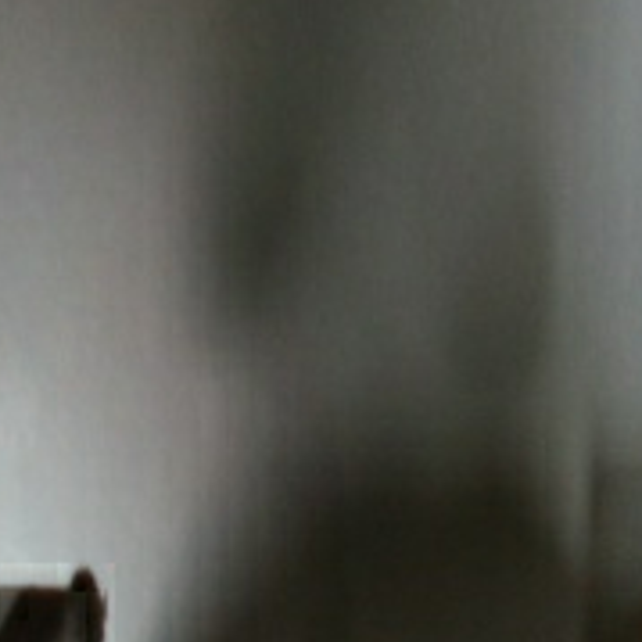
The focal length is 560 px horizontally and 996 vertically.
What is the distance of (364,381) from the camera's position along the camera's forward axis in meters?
0.108

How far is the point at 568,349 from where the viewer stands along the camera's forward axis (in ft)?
0.349

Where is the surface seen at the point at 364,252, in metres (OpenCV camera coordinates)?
(0.008, -0.007, 0.103)

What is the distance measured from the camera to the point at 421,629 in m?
0.117

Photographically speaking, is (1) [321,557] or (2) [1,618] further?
(1) [321,557]

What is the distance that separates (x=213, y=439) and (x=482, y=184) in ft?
0.187

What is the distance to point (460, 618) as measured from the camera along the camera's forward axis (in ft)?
0.383

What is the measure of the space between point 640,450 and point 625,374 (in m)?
0.010

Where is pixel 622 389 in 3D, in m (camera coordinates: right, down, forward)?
(0.058, 0.007, 0.108)

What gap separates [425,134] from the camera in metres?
0.099

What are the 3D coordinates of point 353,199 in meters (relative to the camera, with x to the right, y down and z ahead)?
(0.006, -0.012, 0.102)

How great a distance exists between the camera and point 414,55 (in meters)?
0.097

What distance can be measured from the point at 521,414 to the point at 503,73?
3.7 cm

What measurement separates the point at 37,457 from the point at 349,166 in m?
0.067

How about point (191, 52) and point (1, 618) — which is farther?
point (191, 52)

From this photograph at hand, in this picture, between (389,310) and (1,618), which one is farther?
(389,310)

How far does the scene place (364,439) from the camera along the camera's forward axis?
11.0 centimetres

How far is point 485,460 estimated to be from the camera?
11.0 centimetres

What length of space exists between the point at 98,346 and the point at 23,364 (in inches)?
0.55

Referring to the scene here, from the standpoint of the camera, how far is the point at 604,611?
0.116m

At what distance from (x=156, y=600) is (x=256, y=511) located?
2.3cm
